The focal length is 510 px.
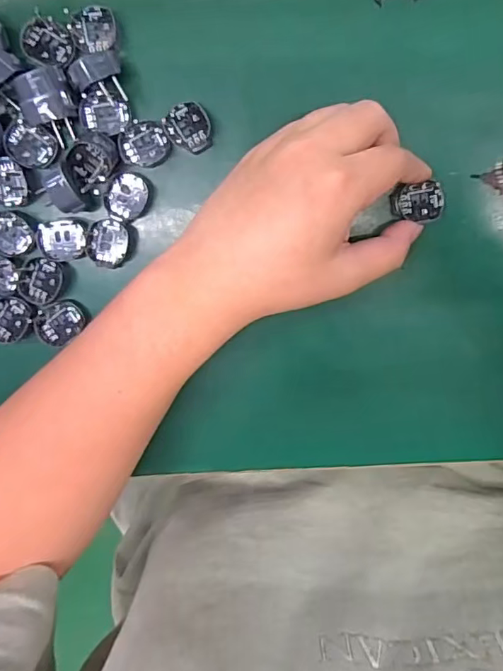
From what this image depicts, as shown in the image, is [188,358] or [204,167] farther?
[204,167]

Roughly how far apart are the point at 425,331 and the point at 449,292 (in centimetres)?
2.9

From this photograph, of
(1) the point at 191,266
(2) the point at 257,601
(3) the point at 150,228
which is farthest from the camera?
(3) the point at 150,228

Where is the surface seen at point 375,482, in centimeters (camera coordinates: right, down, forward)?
(8.9, 10.3, 37.7)

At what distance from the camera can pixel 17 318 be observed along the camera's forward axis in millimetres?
317

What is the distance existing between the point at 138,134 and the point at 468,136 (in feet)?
0.63

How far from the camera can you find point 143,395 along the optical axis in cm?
26.2

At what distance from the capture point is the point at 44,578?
28.8 centimetres

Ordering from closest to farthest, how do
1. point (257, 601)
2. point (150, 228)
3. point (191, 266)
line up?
1. point (191, 266)
2. point (257, 601)
3. point (150, 228)

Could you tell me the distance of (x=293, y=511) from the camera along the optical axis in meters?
0.34

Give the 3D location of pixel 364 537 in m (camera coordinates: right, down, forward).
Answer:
(0.070, 0.121, 0.328)

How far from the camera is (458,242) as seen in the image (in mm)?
299

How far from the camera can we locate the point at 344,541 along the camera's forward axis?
0.32 metres

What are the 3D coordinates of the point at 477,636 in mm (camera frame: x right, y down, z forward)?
(109, 142, 260)

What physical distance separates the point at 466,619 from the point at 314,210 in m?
0.22

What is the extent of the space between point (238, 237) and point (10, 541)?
7.46 inches

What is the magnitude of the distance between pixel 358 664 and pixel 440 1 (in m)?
0.34

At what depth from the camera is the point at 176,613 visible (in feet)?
0.90

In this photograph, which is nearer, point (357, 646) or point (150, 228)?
point (357, 646)

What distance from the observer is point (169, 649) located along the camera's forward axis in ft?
0.83

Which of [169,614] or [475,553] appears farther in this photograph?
[475,553]

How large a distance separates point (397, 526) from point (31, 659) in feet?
0.69

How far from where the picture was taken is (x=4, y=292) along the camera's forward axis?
313 millimetres
